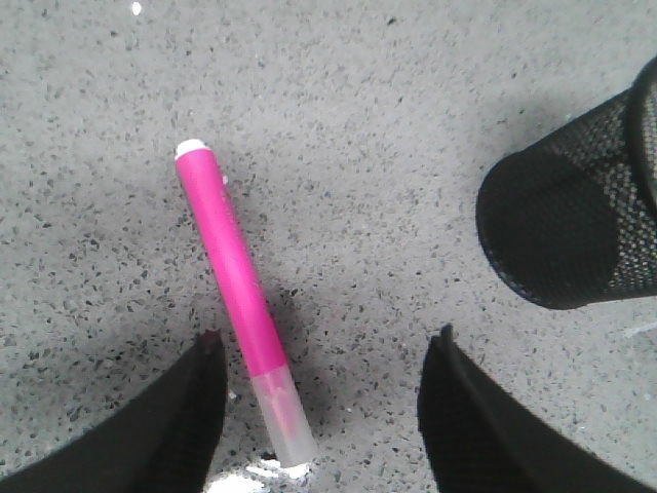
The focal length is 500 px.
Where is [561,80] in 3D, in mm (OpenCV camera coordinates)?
(129, -81, 285)

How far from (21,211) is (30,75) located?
5.6cm

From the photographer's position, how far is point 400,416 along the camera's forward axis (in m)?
0.215

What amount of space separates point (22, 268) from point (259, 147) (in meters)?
0.103

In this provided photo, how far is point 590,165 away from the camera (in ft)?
0.604

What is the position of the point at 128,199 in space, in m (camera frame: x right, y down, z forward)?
(-0.080, -0.011, 0.204)

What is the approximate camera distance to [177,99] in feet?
0.720

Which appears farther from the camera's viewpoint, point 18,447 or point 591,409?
point 591,409

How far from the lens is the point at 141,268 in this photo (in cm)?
19.9

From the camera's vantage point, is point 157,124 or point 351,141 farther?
point 351,141

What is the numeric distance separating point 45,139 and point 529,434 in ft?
0.653

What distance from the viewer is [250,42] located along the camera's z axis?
0.774ft

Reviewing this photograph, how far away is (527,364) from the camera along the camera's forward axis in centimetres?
23.7

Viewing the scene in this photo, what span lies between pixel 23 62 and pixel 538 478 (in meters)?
0.227

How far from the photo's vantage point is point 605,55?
300 mm

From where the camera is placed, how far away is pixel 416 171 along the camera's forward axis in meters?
0.245

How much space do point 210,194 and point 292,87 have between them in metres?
0.070

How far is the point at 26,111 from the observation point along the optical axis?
0.201m

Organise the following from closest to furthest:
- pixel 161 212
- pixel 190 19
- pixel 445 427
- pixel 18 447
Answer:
1. pixel 445 427
2. pixel 18 447
3. pixel 161 212
4. pixel 190 19

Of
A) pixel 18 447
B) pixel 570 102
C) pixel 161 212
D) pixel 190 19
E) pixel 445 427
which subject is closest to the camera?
pixel 445 427

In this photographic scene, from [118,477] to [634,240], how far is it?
0.171 m

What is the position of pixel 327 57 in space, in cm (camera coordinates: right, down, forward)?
(-0.1, -8.2, 24.6)

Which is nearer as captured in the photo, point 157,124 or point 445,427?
point 445,427
